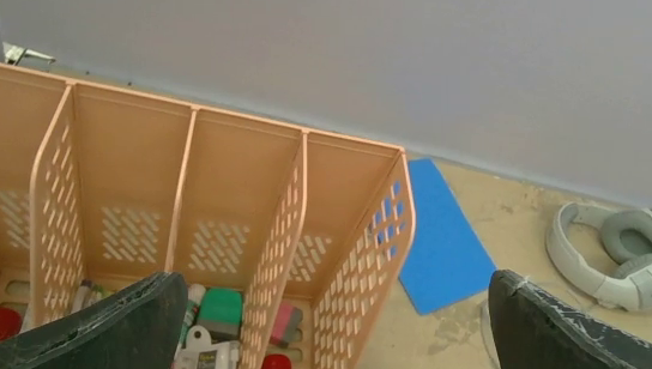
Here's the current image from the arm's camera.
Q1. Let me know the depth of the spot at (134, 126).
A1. 374 millimeters

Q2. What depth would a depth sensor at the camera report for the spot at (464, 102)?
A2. 780 millimeters

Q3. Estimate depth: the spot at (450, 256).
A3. 709 millimeters

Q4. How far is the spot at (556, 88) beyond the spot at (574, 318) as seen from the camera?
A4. 656 millimeters

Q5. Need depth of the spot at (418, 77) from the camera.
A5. 750 millimeters

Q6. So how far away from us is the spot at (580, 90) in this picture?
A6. 759 millimeters

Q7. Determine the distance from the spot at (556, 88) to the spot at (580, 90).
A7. 40 millimeters

